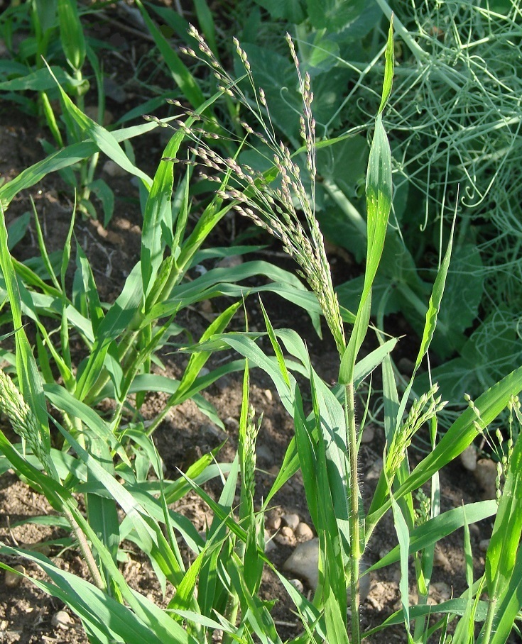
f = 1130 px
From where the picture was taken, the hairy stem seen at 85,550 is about 73.1 cm away.
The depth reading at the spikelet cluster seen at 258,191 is 63.4 cm.
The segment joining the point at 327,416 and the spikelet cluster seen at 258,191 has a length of 17.5 cm.
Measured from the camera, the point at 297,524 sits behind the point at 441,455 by 25.5 cm.
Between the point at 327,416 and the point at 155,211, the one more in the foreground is the point at 327,416.
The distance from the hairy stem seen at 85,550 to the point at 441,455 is 23.6 cm.
